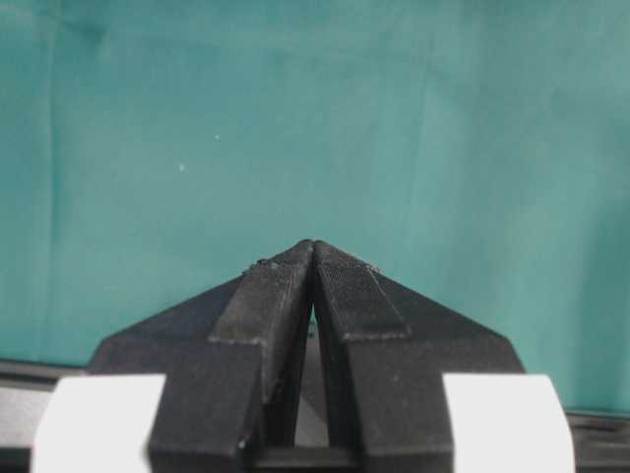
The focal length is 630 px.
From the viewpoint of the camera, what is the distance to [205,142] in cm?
32.3

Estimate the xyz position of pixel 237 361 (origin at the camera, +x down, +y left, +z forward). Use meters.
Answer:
(0.012, 0.006, 0.059)

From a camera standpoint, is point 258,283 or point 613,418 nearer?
point 258,283

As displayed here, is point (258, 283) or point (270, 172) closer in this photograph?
point (258, 283)

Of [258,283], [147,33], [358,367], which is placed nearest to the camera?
[358,367]

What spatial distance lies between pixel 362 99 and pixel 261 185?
0.231 feet

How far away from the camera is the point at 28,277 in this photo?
0.32 metres

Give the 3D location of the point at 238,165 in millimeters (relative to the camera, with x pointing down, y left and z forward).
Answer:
(-35, 34, 325)

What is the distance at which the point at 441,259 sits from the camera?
1.110 feet

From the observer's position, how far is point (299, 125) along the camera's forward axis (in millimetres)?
328

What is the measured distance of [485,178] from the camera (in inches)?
13.29

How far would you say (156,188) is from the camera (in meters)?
0.32

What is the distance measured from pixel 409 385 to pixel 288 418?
3.5 cm

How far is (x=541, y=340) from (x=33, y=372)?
0.27 metres

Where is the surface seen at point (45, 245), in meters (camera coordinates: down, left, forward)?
(0.007, 0.131, 0.317)

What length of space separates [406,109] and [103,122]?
157mm

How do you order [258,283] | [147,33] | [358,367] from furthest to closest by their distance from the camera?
[147,33], [258,283], [358,367]

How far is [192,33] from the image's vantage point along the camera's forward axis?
32.1cm

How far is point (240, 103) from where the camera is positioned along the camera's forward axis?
324 millimetres

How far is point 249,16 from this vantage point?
325 millimetres

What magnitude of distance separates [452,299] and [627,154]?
0.13m

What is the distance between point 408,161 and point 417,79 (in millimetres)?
44

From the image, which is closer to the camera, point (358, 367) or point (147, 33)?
point (358, 367)
